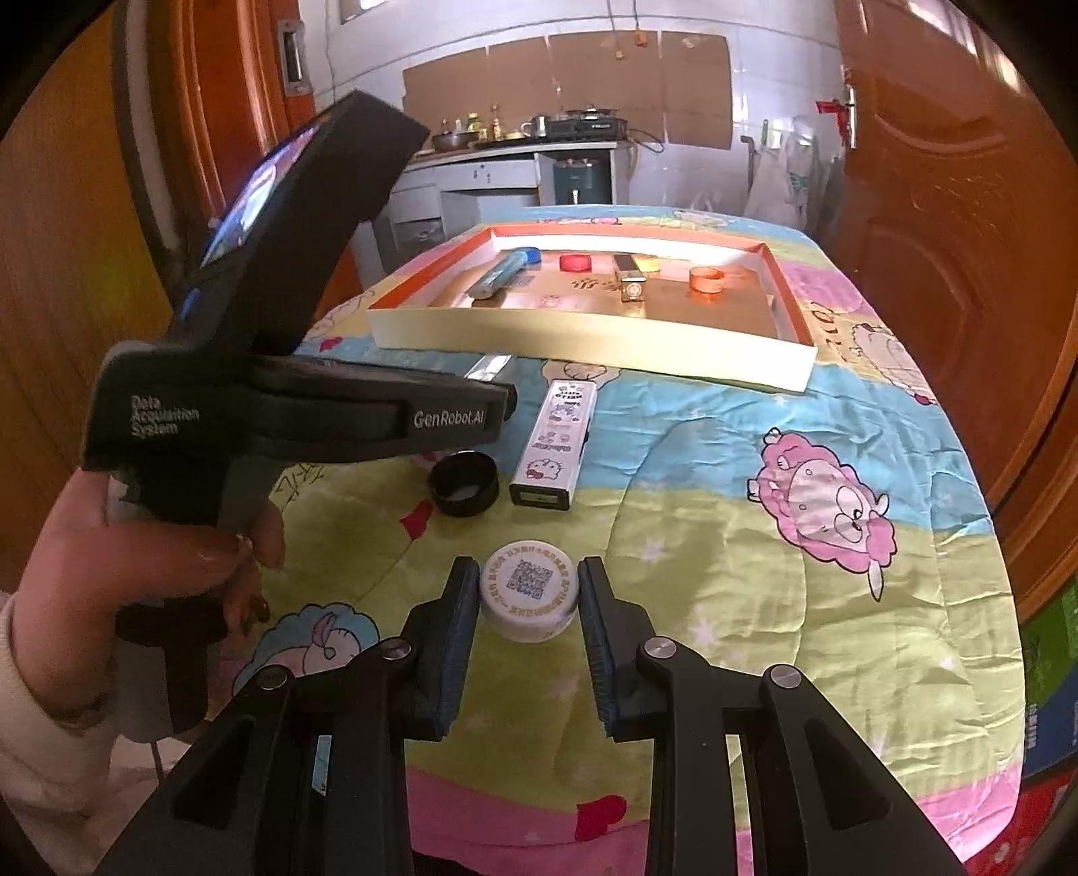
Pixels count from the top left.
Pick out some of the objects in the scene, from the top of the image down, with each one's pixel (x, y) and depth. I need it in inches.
1. black gas stove: [591, 123]; 48.7 in
2. white plastic bag: [798, 150]; 35.0 in
3. white plastic bag: [771, 197]; 41.4 in
4. white plastic bag: [711, 201]; 44.7 in
5. red bottle cap: [575, 263]; 13.6 in
6. white rectangular box: [546, 476]; 6.7 in
7. black bottle cap: [461, 484]; 7.0 in

